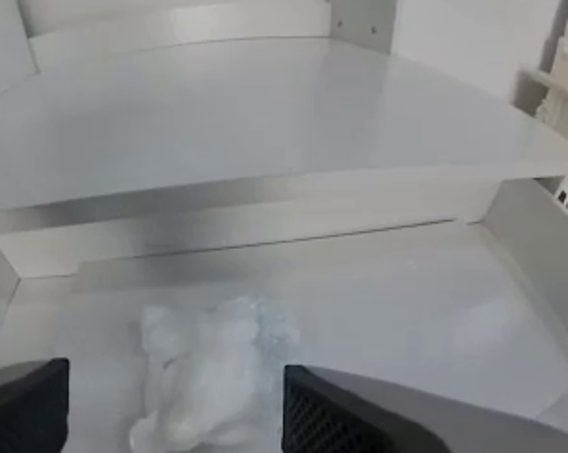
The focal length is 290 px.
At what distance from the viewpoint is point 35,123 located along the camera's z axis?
0.18 metres

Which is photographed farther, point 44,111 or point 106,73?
point 106,73

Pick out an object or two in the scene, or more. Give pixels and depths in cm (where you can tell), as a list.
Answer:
- desk (196, 130): 16.7 cm
- open drawer (484, 306)

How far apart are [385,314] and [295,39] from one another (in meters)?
0.57

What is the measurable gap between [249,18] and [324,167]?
0.59 m

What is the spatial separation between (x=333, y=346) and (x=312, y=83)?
23.1 centimetres

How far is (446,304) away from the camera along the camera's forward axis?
0.25 meters

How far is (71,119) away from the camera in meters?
0.18

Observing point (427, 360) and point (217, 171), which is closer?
point (217, 171)

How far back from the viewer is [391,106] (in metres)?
0.24

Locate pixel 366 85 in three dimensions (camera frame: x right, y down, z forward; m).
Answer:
(0.089, -0.140, 0.289)

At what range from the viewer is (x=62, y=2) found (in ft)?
1.30

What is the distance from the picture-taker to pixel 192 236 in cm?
23.0

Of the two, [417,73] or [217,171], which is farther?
[417,73]

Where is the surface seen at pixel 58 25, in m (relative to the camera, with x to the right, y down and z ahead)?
(-0.446, -0.453, 0.420)

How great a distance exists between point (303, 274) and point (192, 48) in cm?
45.3

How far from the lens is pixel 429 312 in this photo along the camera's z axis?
9.40 inches

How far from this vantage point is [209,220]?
0.739ft
